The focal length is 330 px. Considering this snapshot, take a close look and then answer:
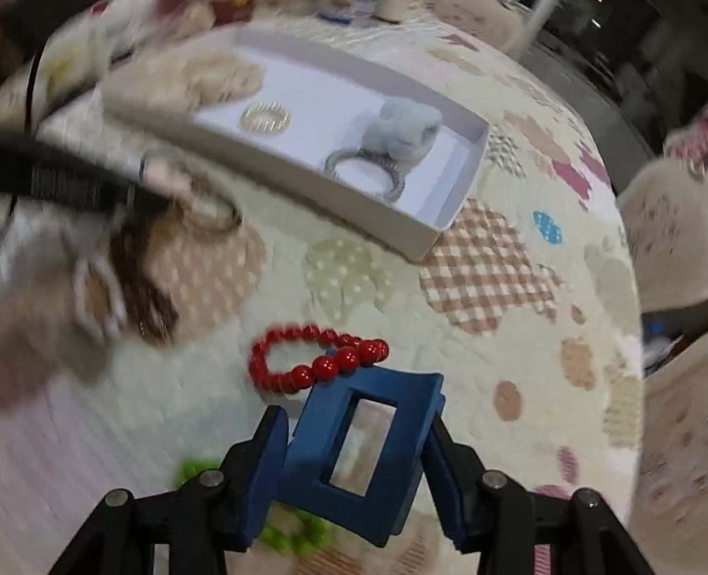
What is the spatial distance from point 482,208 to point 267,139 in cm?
18.6

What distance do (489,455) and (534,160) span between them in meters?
0.36

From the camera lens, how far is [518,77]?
590mm

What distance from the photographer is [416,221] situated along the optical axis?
187 mm

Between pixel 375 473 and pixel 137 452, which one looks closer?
pixel 375 473

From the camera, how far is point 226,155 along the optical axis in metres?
0.21

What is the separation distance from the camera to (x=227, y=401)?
145 mm

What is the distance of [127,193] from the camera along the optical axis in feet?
0.33

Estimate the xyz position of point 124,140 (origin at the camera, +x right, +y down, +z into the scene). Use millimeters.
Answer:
(-192, -134, 212)

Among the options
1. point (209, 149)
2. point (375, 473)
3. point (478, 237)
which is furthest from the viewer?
point (478, 237)

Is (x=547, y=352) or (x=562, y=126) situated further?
(x=562, y=126)

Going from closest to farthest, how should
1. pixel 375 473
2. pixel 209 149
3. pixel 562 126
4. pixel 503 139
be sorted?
pixel 375 473 → pixel 209 149 → pixel 503 139 → pixel 562 126

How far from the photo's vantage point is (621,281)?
29.8cm

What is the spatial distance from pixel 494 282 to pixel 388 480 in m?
0.18

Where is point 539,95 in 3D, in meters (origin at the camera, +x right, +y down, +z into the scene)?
(0.412, -0.448, 0.567)

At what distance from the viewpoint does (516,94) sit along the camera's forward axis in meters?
0.49

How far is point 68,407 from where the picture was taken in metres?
0.12

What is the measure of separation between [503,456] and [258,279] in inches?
7.02

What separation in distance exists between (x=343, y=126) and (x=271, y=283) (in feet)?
0.56

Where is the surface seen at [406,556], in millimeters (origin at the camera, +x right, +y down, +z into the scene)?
(28, 135, 125)

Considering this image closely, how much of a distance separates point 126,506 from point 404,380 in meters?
0.10

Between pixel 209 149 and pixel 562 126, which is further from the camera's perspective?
pixel 562 126

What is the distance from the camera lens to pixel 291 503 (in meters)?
0.10
